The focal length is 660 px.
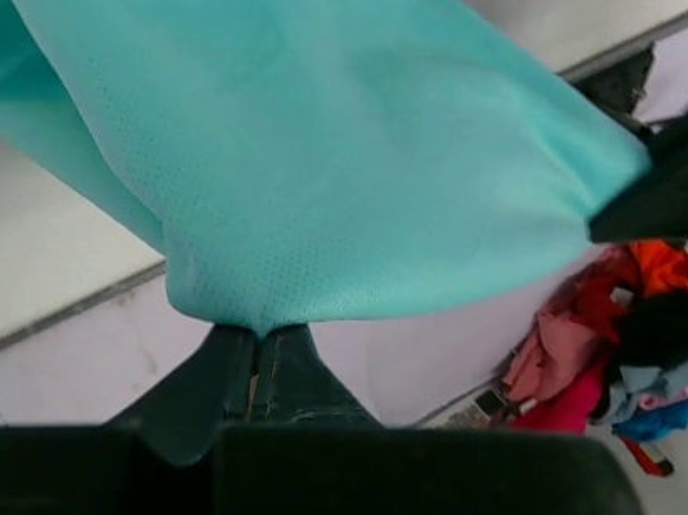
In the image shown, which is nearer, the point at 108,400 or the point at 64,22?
the point at 64,22

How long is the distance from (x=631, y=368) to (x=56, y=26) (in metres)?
0.786

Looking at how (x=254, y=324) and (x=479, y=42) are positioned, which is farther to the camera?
(x=479, y=42)

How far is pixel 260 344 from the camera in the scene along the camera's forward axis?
113 mm

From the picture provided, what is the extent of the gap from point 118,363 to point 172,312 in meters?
0.048

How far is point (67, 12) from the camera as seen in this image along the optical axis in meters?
0.182

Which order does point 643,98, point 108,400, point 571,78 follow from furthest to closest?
point 643,98
point 571,78
point 108,400

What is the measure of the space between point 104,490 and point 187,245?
10.6 cm

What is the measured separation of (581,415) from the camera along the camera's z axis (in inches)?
35.75

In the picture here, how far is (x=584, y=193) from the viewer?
255mm

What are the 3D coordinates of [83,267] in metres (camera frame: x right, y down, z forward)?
(-0.146, 0.006, 0.358)

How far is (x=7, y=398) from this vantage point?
0.378 metres

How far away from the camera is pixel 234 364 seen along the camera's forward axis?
101 millimetres

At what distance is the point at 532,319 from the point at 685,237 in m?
0.615

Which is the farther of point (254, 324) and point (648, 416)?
point (648, 416)

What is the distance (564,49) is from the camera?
0.510 m

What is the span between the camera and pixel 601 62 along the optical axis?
549 millimetres

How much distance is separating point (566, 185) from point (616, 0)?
338mm

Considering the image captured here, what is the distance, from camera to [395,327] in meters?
0.641

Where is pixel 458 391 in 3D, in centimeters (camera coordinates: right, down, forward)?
(14.7, 17.3, 86.9)

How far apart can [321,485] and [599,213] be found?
0.250 m

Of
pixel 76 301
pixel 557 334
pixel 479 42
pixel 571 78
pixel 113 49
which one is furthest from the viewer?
pixel 557 334

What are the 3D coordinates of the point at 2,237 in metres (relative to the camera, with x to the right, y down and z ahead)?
(-0.170, -0.010, 0.315)
